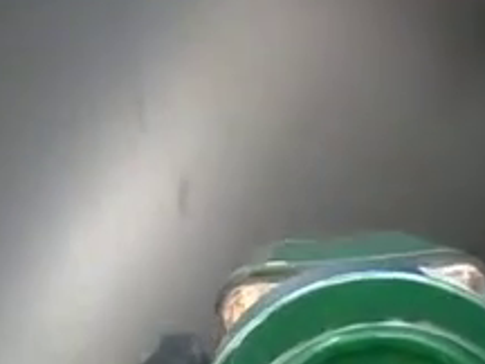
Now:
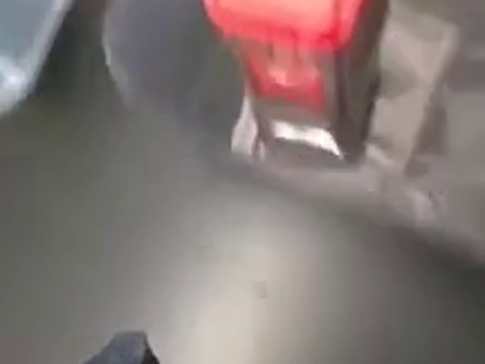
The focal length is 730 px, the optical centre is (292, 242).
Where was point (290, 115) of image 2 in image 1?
out of view
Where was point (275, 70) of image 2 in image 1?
out of view
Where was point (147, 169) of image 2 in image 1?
out of view
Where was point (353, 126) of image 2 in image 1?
out of view
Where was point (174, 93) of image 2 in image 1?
out of view
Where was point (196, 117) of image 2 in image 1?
out of view
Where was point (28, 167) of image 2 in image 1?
out of view
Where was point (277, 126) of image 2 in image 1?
out of view
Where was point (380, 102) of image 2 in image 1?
out of view
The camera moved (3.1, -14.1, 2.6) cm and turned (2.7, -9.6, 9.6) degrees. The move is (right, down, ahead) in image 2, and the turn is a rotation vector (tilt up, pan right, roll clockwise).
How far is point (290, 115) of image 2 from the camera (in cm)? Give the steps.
Same point in image 1: out of view, so can't triangulate
Depth by eye ≈ 29.0 cm
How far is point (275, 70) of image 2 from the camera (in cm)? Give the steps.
Same point in image 1: out of view, so can't triangulate
Depth by eye ≈ 25.2 cm
